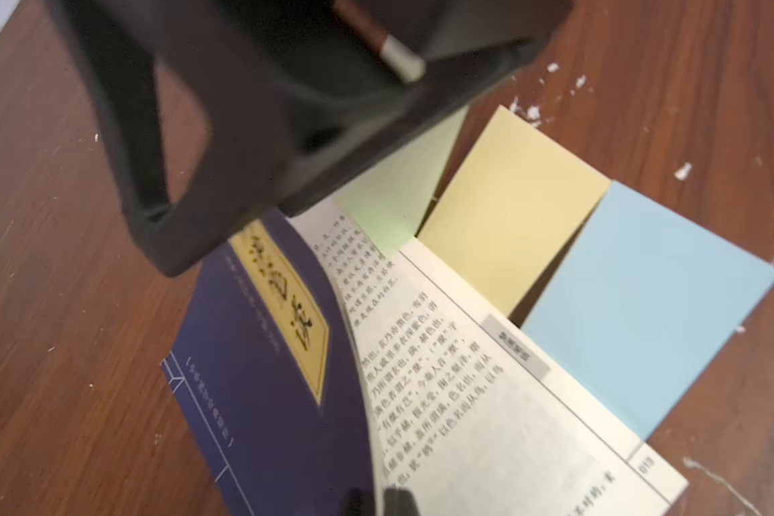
Prompt: In a Ken Burns effect going from the light blue sticky note at <648, 298> to the pale square sticky note at <523, 194>, does the view drift right or left?
Response: left

Prompt: If the photo is rotated 180 degrees, on which side of the pale square sticky note at <523, 194> does the light blue sticky note at <648, 298> appear, left or right?
Response: left

Prompt: Suppose a half-photo thumbnail must exclude the page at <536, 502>. Which half, left or right, should it show?
Response: left

